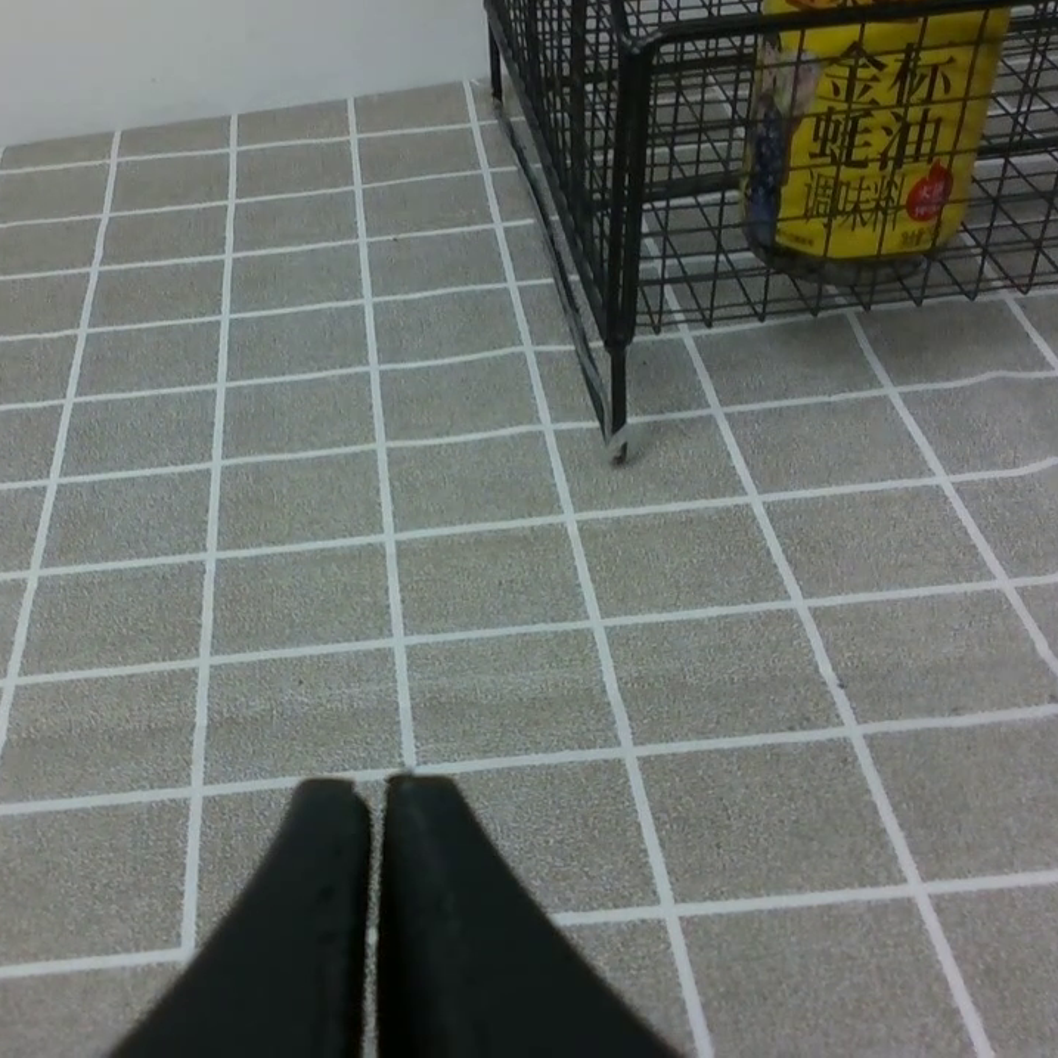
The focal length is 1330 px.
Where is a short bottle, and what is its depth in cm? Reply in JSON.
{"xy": [872, 143], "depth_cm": 37.8}
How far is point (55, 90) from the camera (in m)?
0.546
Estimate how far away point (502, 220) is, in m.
0.475
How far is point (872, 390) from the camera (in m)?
0.383
